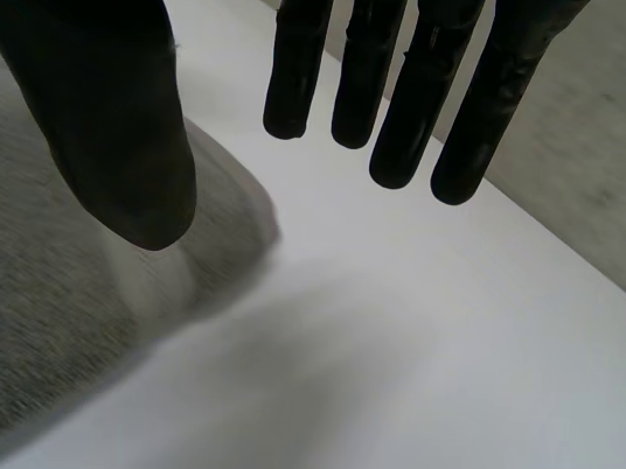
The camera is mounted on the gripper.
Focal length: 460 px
From the viewpoint of this photo, the surface at (67, 289) is 20.4cm away.
From the viewpoint of this photo, the surface at (218, 163) is 34.4cm away.
From the viewpoint of this photo, the surface at (586, 177) is 58.3cm away.
From the viewpoint of this photo, the surface at (294, 12) is 13.3cm away.
From the viewpoint of this photo, the surface at (22, 270) is 20.0cm away.
From the viewpoint of this photo, the surface at (186, 361) is 21.1cm away.
